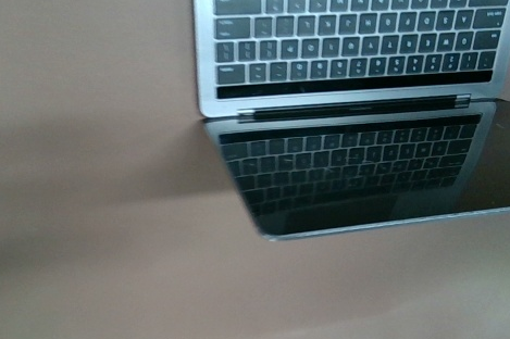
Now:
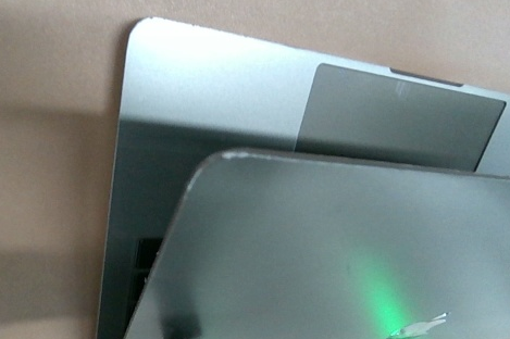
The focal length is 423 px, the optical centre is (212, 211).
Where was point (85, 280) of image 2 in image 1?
[186, 6]
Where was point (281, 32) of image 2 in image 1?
out of view
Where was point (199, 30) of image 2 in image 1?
out of view
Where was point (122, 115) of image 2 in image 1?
out of view
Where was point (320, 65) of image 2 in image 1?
out of view
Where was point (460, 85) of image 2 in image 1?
out of view
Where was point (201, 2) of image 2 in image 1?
out of view
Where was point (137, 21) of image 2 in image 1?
out of view
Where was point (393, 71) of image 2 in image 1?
out of view
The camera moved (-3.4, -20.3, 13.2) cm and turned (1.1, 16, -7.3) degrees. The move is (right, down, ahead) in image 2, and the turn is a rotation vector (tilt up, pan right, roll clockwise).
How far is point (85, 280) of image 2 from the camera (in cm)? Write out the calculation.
Same point in image 1: (186, 6)
Lens distortion: small
Corrected for the turn = (186, 6) rotated by (-1.1, -16, 7.3) degrees = (91, -3)
Parallax in y = -3 - 280 = -283 px
Pixels from centre = -3 - 211 = -214 px
Depth = (focal length * move down - pixels from centre * move ahead) / parallax = (423 * (-20.3) - (-214) * 13.2) / (-283) = (-8586.9 - (-2824.8)) / (-283) = -5762.1 / (-283) = 20.4 cm
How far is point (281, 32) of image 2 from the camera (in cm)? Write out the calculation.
Same point in image 1: out of view, so can't triangulate
Depth ~ 18.2 cm
